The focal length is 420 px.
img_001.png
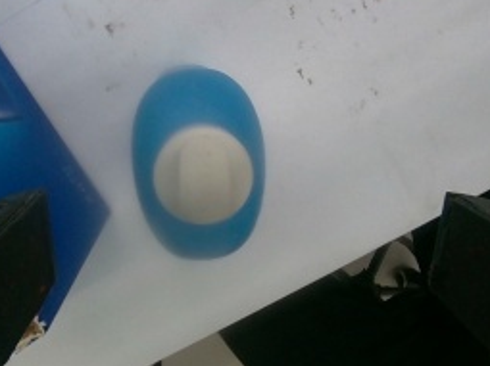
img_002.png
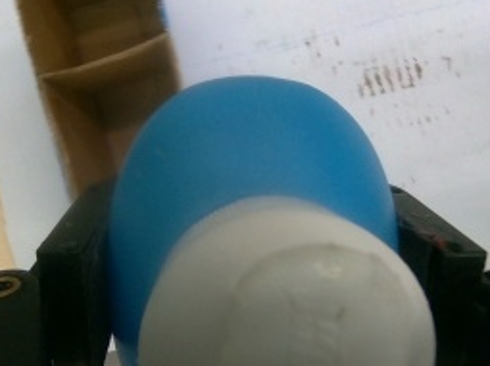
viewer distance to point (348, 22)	17.9 inches
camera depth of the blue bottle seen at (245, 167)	2.9 inches
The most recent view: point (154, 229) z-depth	2.9 inches
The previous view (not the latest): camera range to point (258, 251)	13.5 inches
